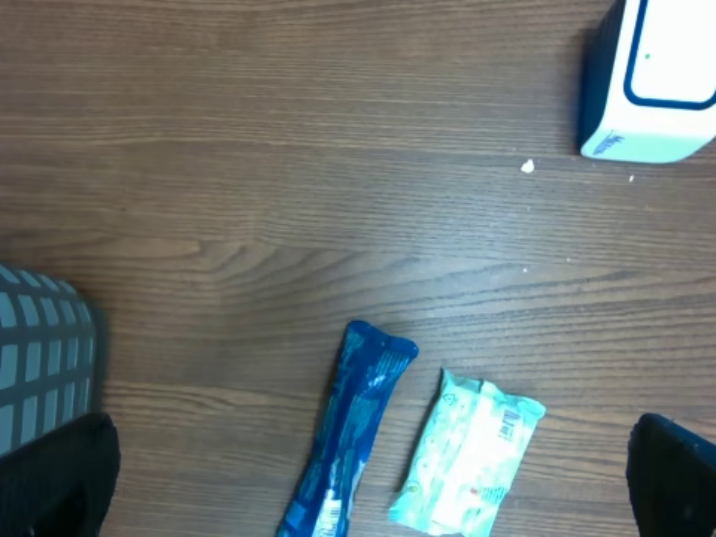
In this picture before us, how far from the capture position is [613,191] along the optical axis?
41.0 cm

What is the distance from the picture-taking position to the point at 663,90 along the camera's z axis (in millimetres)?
346

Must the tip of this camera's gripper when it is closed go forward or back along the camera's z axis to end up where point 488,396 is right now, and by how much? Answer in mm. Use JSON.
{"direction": "forward", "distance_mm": 286}

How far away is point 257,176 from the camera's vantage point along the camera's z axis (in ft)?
1.385

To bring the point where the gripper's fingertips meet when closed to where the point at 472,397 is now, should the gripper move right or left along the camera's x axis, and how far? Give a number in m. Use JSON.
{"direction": "right", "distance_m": 0.089}

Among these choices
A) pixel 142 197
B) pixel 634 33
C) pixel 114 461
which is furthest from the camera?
pixel 142 197

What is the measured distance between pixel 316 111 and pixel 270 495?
0.330 meters

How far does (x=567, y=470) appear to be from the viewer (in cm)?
39.7

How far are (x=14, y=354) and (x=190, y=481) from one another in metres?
0.196

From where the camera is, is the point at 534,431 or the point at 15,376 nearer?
the point at 15,376

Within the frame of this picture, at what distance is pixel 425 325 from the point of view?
40.8 centimetres

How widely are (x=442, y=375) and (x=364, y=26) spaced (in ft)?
1.022

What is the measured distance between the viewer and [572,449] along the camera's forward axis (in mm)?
398

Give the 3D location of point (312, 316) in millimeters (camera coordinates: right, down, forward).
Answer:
(-38, 41, 412)

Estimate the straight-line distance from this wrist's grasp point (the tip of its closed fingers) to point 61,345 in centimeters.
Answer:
30.1

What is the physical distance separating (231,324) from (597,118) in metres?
0.338

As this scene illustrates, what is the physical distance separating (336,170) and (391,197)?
5.3 centimetres

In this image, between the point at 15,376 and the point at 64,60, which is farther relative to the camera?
the point at 64,60

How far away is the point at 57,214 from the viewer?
42.7cm

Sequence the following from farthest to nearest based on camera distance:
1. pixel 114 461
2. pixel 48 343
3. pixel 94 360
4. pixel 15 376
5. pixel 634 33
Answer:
pixel 94 360 → pixel 634 33 → pixel 48 343 → pixel 15 376 → pixel 114 461

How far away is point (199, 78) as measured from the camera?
43.0 centimetres

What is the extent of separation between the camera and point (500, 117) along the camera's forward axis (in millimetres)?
418

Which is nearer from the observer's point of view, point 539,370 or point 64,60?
point 539,370

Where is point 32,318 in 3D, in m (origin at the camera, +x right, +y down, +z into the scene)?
(-0.196, 0.030, 0.292)

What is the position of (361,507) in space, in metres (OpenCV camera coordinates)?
(0.003, 0.199, 0.401)

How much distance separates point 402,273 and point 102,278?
10.20 inches

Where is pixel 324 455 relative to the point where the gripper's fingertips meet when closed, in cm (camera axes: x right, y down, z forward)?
(-2.7, 11.2, 28.2)
